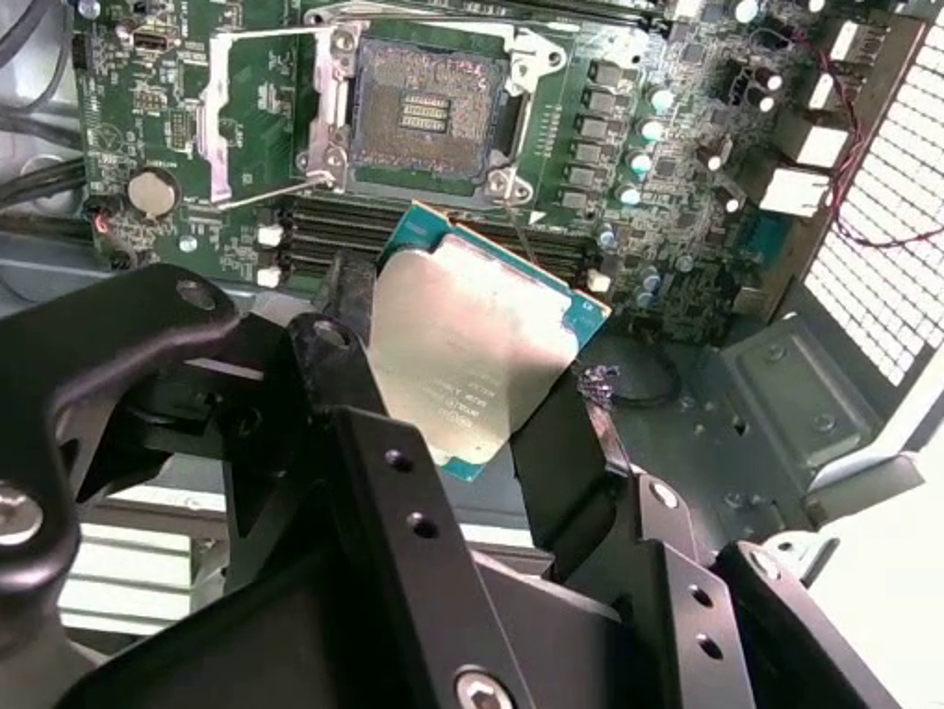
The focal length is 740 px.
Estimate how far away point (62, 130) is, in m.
0.324
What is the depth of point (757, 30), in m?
0.276
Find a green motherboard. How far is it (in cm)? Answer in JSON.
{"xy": [570, 97], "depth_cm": 29.6}
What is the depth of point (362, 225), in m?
0.330
